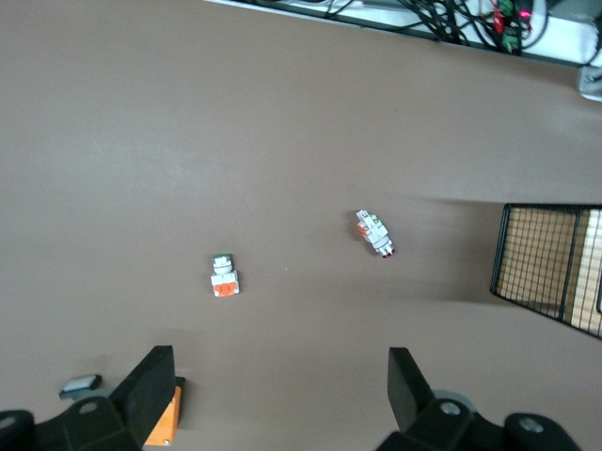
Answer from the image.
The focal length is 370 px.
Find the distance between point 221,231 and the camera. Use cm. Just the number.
58.3
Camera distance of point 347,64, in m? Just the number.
0.577
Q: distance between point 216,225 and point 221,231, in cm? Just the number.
1.2
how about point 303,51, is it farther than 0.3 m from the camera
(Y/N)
Y
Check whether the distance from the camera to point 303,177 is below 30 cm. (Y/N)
N
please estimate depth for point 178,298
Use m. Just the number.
0.586
